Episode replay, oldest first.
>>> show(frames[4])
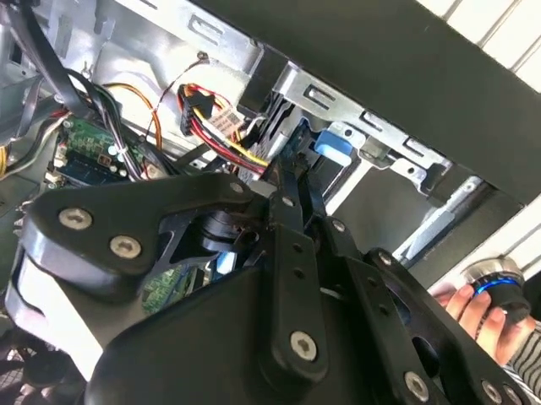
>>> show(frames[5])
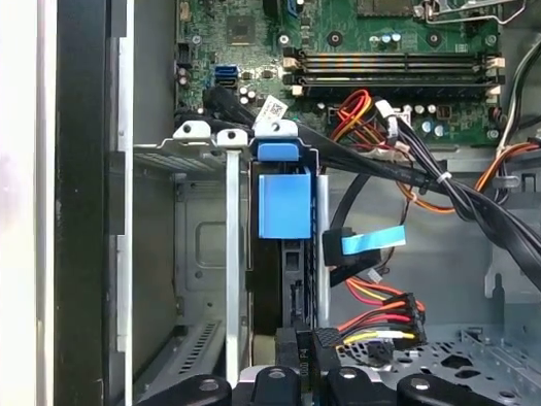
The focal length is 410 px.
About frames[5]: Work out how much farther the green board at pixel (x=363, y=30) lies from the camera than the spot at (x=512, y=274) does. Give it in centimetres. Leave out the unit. 4
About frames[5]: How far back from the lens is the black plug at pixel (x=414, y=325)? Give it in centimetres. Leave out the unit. 19
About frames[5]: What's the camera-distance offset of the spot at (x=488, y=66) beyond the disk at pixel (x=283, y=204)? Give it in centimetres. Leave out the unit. 12
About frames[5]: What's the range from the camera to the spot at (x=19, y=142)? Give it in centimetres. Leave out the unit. 33
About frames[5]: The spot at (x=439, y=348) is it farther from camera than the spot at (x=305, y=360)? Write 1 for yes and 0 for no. 1
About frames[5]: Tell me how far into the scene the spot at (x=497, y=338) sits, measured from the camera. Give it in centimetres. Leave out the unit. 31
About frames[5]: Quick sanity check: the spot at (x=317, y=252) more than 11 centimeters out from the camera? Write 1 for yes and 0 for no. 1
